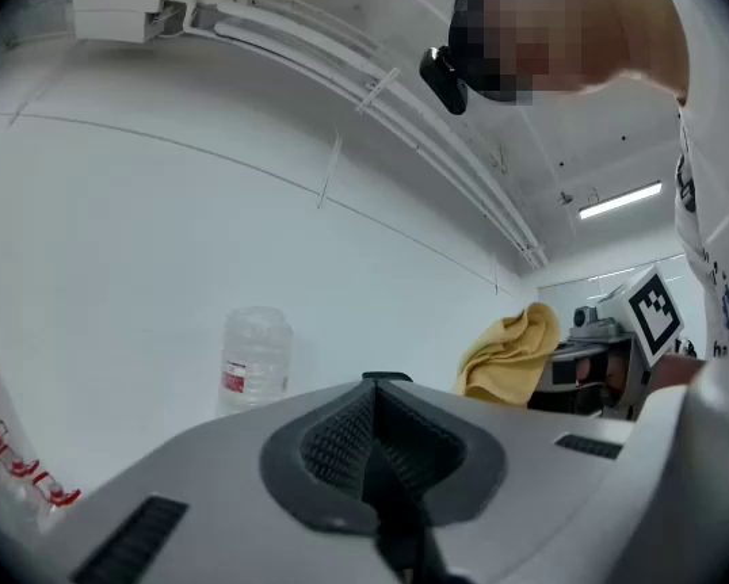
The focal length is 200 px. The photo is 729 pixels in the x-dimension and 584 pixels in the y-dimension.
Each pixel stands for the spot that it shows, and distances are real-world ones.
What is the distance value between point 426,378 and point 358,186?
4.816ft

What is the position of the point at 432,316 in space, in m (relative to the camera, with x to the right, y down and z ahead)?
(0.535, 0.194, 1.547)

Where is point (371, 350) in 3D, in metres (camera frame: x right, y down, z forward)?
(0.042, 0.342, 1.172)

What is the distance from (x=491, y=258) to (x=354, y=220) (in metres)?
2.22

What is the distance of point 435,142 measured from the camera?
1253 millimetres

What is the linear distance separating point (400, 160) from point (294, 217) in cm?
129.1

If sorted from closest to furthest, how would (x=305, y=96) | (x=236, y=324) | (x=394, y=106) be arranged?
(x=236, y=324)
(x=394, y=106)
(x=305, y=96)

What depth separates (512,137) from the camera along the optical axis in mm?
1719

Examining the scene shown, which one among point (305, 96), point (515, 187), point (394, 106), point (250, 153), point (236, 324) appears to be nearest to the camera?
point (236, 324)

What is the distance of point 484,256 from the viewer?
2.39 meters

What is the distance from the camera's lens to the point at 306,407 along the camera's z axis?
80 mm

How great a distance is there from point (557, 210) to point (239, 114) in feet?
14.03

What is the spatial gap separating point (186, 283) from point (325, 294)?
0.66 metres

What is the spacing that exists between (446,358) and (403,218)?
119.1 cm

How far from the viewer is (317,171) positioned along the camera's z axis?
116.6 cm

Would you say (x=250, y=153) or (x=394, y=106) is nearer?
(x=250, y=153)

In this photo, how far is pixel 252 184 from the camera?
3.032 feet

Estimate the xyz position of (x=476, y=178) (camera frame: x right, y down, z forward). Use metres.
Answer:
(1.015, -1.032, 1.554)

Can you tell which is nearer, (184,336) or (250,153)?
(184,336)

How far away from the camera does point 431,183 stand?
1.95 m

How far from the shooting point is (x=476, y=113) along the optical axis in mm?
1591

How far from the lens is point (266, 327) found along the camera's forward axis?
65.6cm

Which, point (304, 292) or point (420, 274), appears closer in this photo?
point (304, 292)
